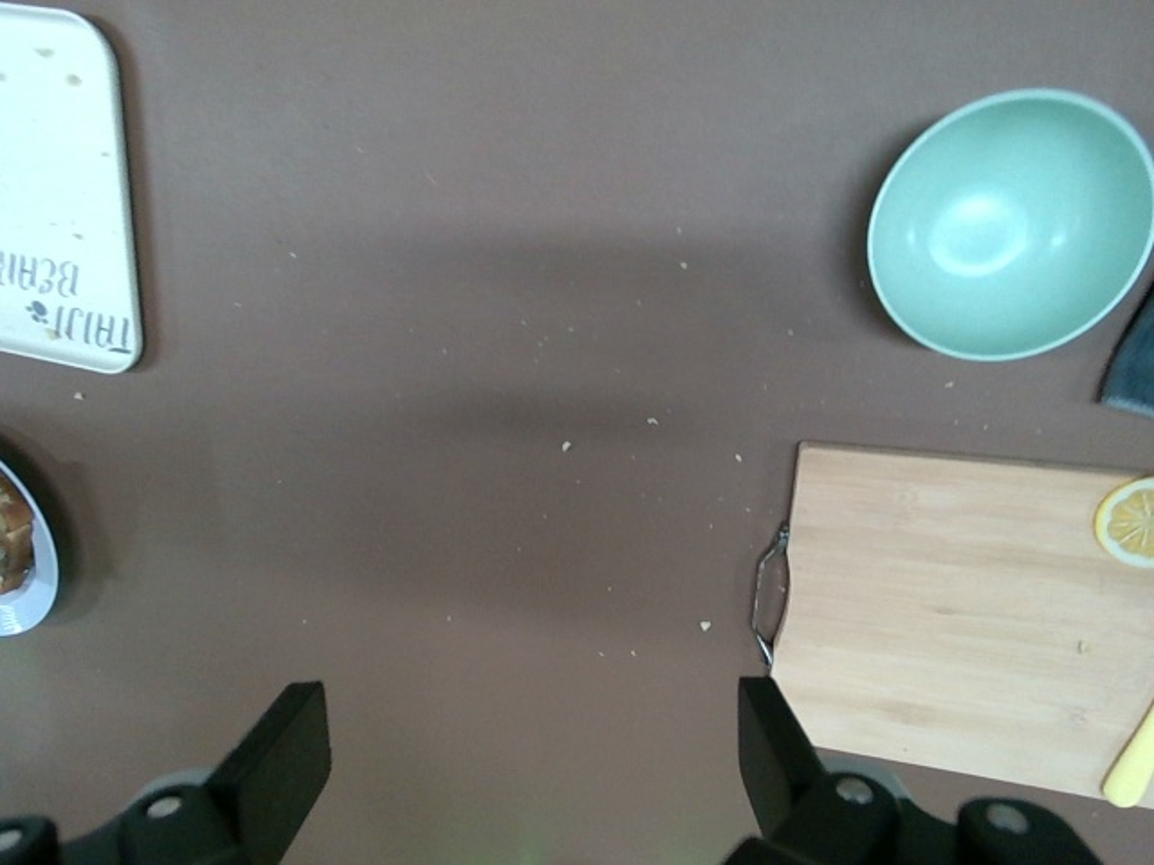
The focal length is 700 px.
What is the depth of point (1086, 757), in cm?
47.6
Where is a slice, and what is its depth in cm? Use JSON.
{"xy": [1124, 521], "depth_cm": 42.2}
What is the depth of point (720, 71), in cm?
41.2
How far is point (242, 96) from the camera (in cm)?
48.7
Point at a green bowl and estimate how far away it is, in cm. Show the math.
Pixel: (1012, 224)
Edge pixels: (1010, 92), (1010, 357)
Apparent size = 357 - 92 = 265 px
Physical size ≈ 13.5 cm
Depth = focal length × physical size / apparent size = 700 × 13.5 / 265 = 35.7 cm
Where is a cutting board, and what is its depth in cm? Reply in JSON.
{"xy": [963, 635], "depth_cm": 47.0}
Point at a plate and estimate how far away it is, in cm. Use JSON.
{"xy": [26, 604], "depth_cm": 66.0}
